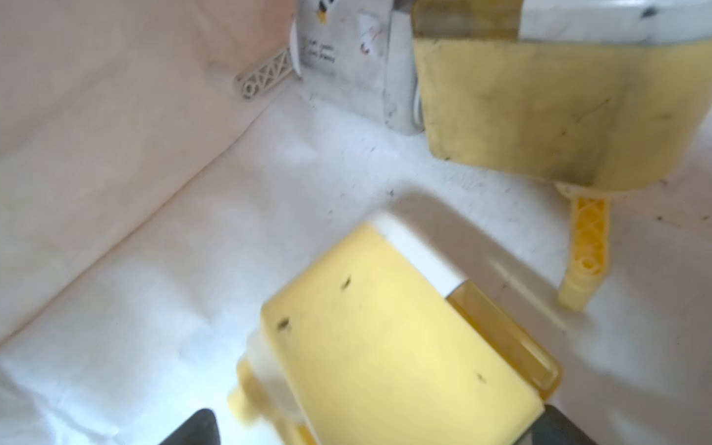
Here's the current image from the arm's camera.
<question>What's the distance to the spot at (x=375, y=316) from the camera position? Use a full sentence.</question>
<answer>The camera sees the spot at (x=375, y=316) at a depth of 10.3 centimetres.</answer>
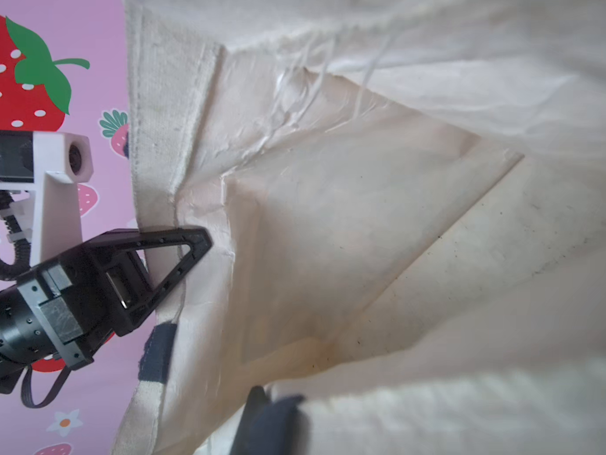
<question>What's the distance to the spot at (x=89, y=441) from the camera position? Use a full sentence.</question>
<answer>The camera sees the spot at (x=89, y=441) at a depth of 61.8 centimetres.</answer>
